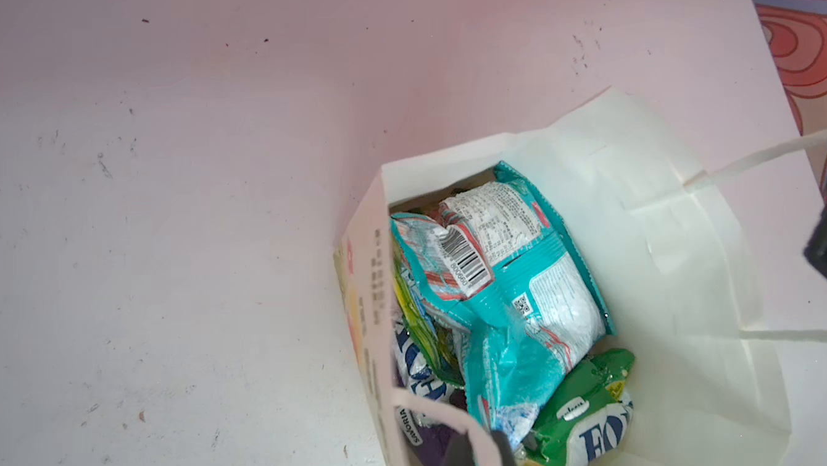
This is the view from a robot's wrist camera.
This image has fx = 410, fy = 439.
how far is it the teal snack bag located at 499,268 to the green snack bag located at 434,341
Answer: approx. 60 mm
